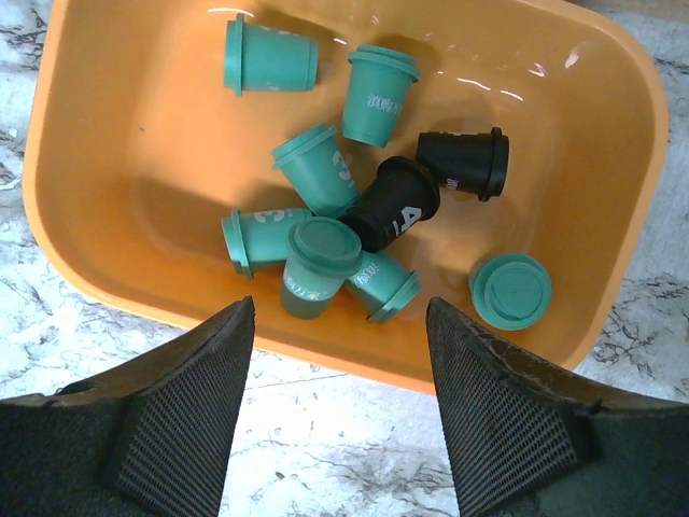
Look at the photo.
Compute the depth of the spot at pixel (106, 208) in camera coordinates. (in cm) Leave out the unit.
=> 20.5
Depth order question: does the spot at pixel (257, 498) come after the spot at pixel (443, 403) going away from the camera?
=> yes
nearer the camera? the spot at pixel (312, 64) or the spot at pixel (585, 380)
=> spot at pixel (585, 380)
Quick one: depth of the spot at pixel (564, 198), in cm? Leave out the unit.
=> 21.5
I want to know how far the spot at pixel (395, 345) is from the spot at pixel (585, 380). (in cm) Leave out the unit.
=> 12.4
At what distance from the camera does the spot at pixel (395, 345) appear, in cm? Leave out the unit.
=> 20.0
